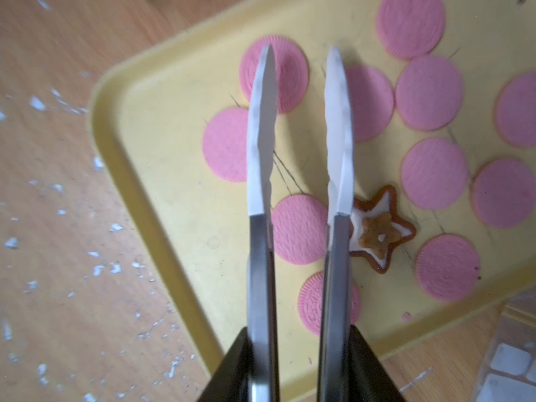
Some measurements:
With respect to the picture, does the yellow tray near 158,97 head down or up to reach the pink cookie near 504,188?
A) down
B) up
A
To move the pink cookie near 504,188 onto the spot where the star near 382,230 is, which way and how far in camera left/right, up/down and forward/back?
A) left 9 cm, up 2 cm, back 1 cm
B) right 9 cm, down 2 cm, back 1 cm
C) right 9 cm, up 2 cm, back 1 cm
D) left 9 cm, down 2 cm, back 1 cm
D
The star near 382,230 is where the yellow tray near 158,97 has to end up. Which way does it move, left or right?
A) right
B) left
A
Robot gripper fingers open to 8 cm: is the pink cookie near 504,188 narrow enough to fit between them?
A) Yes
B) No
A
